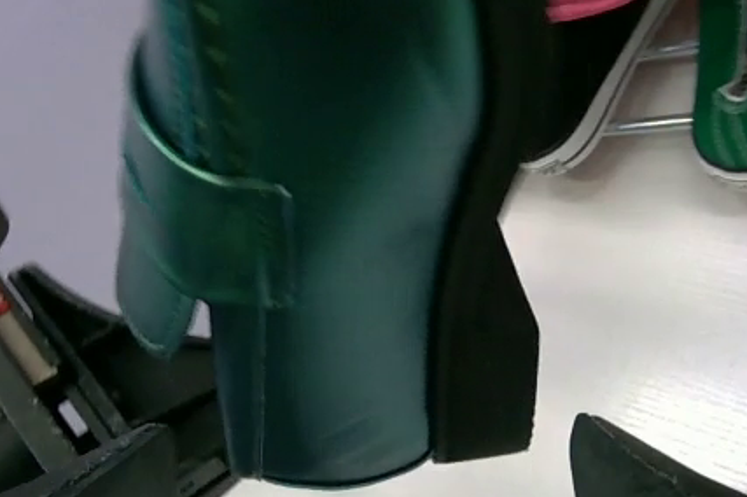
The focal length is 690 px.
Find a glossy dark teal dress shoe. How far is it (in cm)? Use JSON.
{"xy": [335, 84], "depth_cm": 11.5}
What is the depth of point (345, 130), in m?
0.122
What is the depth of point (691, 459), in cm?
39.1
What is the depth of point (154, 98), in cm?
11.9
